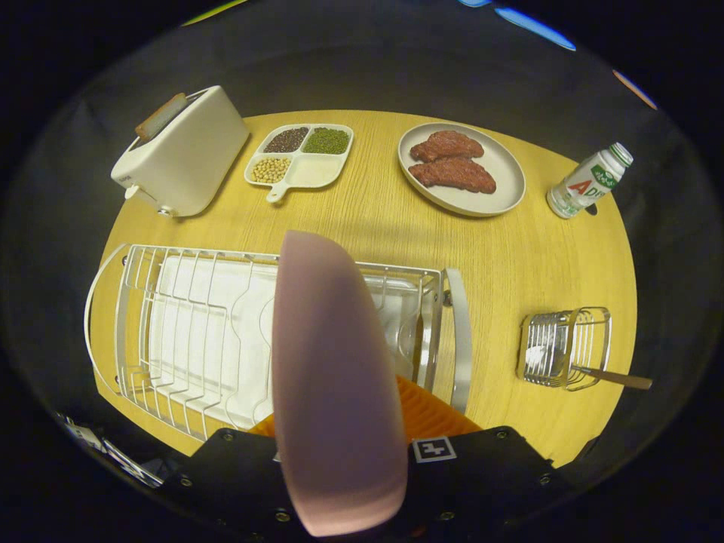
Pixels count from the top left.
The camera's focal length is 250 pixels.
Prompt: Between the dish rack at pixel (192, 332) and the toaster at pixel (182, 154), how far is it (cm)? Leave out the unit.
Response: 26.9

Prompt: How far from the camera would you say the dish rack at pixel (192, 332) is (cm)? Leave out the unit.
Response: 26.2

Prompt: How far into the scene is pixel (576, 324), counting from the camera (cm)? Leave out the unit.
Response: 15.9

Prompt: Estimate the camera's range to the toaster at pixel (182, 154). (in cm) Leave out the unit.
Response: 21.9

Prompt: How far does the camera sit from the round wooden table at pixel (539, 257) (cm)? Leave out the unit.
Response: 28.1

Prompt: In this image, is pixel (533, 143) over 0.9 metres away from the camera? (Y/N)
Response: N

